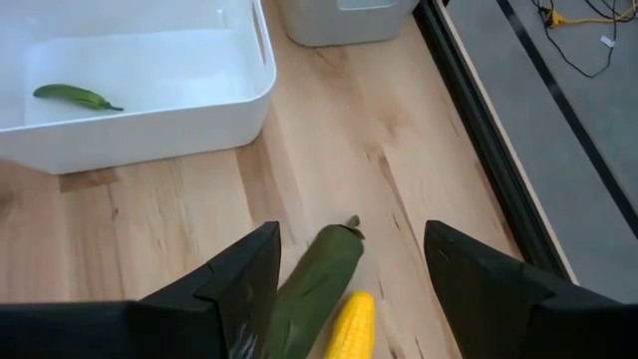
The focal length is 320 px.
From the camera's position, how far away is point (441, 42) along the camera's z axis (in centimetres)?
34.5

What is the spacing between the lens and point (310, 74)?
317 millimetres

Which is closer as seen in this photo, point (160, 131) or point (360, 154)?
point (160, 131)

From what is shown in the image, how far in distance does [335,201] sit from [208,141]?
4.50 inches

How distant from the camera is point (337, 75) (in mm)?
323

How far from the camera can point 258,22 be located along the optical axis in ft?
0.765

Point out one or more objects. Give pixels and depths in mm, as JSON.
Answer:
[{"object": "green husk", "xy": [319, 284], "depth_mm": 227}]

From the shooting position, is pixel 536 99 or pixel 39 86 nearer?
pixel 39 86

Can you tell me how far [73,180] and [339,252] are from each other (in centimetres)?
21.0

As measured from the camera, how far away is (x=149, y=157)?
0.813 feet

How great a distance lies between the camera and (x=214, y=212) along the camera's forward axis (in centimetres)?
25.8

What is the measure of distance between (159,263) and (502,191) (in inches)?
12.02

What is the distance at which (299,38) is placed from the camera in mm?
312

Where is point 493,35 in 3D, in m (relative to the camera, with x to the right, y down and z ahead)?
(0.858, -0.739, 1.612)

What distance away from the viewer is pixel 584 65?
1.666 meters

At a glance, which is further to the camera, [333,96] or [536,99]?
[536,99]

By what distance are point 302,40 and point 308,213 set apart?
0.170 metres

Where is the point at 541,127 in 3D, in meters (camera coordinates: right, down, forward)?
(1.007, -0.254, 1.477)
